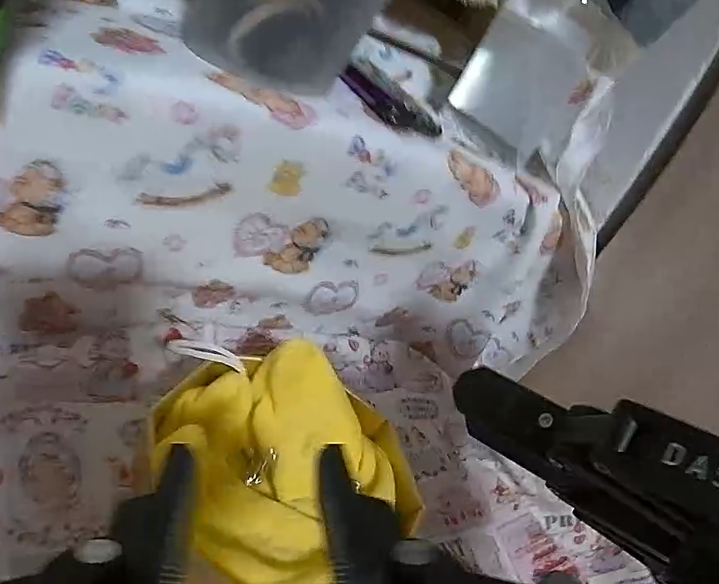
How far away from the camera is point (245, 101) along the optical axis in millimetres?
179

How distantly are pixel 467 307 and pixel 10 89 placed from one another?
30.7 centimetres

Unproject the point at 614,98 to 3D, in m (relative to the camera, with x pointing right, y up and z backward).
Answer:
(0.211, 0.155, -0.337)

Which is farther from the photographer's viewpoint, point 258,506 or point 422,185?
point 422,185

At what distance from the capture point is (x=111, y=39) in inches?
6.40

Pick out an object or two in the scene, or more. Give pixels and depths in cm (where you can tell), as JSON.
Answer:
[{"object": "small gold jewel", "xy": [260, 469], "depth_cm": 21.0}, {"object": "clear pump bottle", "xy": [540, 41]}, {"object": "translucent cup", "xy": [284, 1], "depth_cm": 17.5}, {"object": "hexagonal cardboard box", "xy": [408, 497], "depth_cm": 21.2}]

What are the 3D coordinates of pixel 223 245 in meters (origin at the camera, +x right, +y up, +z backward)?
(-0.063, 0.022, -0.224)

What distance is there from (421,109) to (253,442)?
0.655 feet

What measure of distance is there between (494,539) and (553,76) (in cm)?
30.9

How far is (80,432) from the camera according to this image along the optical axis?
18.5 cm

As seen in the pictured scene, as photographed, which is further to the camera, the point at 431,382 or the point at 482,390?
the point at 431,382

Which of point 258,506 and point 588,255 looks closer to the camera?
point 258,506

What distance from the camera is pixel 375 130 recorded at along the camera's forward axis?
225mm

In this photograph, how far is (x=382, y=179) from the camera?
235 millimetres

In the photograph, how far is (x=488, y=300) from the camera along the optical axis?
0.342 m

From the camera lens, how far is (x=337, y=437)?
0.226 m

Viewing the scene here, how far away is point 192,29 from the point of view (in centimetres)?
18.9

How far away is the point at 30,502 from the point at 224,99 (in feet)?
0.587
